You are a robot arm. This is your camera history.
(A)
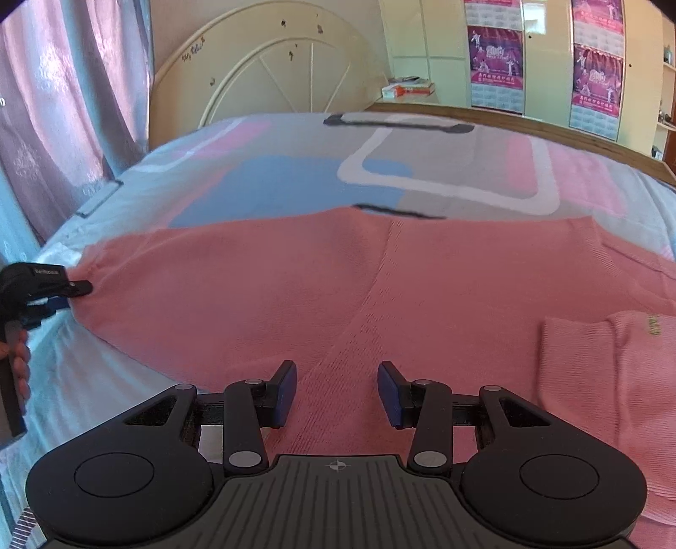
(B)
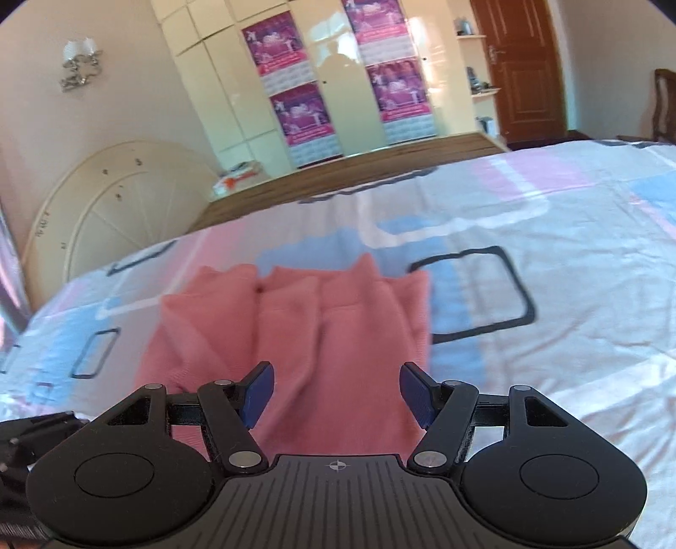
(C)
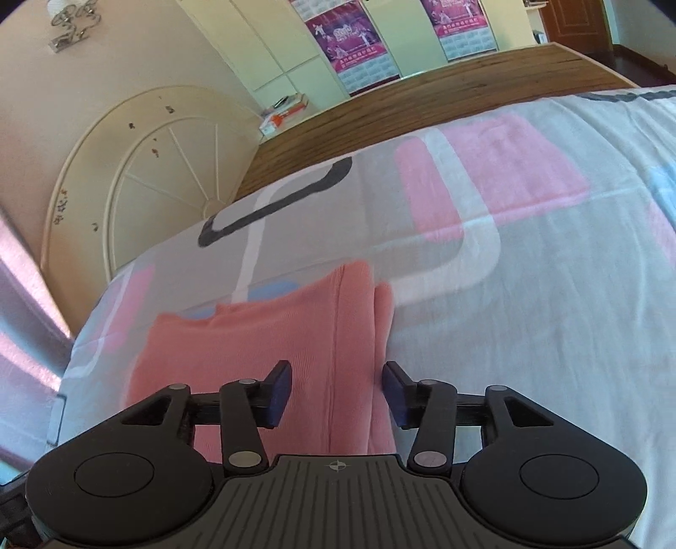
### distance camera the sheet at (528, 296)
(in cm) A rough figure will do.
18

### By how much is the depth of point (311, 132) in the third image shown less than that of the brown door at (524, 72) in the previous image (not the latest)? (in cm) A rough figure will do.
51

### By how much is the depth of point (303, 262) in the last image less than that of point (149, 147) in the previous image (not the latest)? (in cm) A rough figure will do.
128

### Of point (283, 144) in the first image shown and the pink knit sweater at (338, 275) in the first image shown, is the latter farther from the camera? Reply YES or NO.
NO

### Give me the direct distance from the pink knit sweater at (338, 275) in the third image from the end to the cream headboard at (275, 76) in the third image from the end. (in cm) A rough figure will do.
125

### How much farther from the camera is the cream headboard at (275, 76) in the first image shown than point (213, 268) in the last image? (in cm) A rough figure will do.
69

